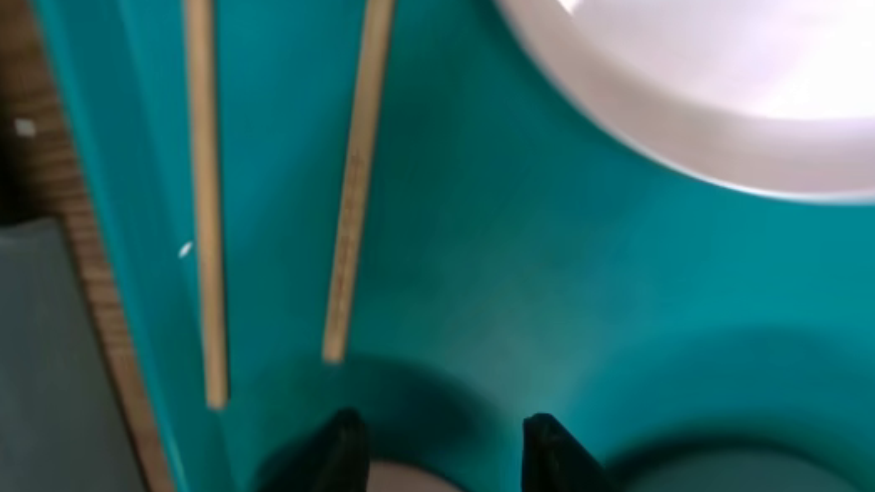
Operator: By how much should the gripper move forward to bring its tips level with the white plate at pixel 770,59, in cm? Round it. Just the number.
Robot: 7
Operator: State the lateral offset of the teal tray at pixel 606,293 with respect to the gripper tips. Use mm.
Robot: right 52
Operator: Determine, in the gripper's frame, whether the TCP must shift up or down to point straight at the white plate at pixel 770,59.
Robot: up
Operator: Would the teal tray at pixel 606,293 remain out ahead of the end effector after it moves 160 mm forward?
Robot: no
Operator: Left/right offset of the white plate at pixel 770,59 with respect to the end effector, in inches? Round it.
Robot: right 3
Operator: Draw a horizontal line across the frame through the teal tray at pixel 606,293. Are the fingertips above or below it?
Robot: below
